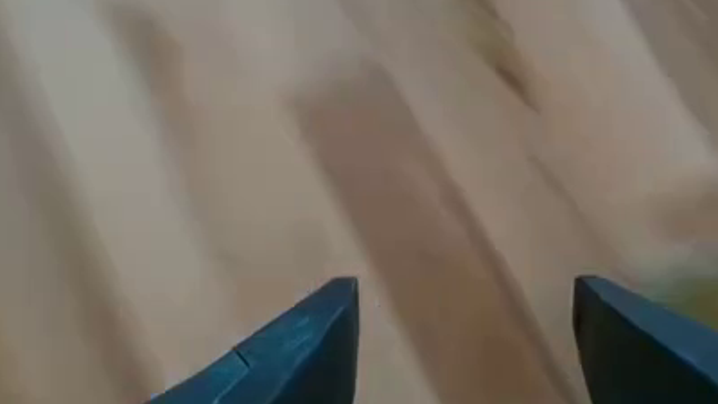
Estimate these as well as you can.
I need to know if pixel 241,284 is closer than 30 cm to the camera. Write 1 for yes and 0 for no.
1

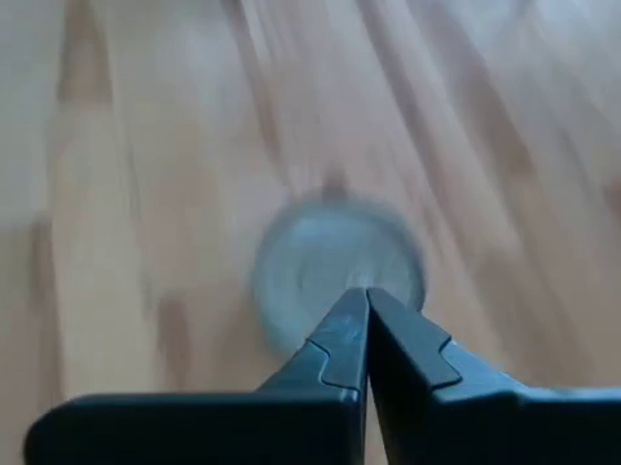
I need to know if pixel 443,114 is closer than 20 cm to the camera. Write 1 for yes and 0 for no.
0

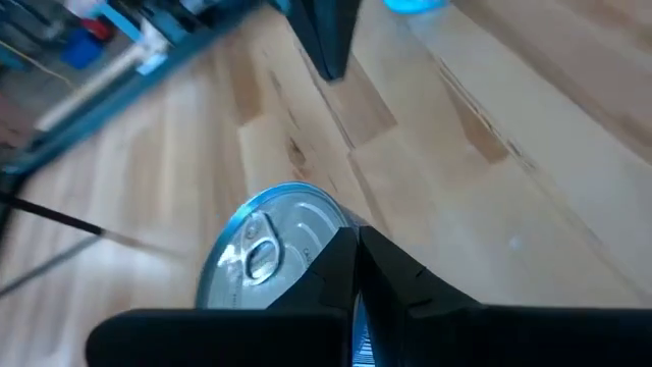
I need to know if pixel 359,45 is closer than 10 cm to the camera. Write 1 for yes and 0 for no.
0

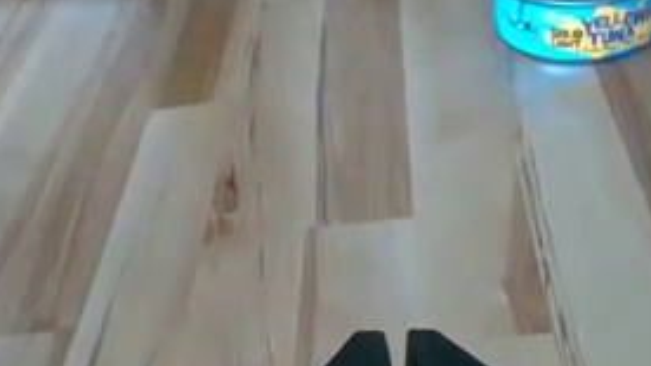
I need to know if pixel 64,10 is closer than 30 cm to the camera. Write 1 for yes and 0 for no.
0

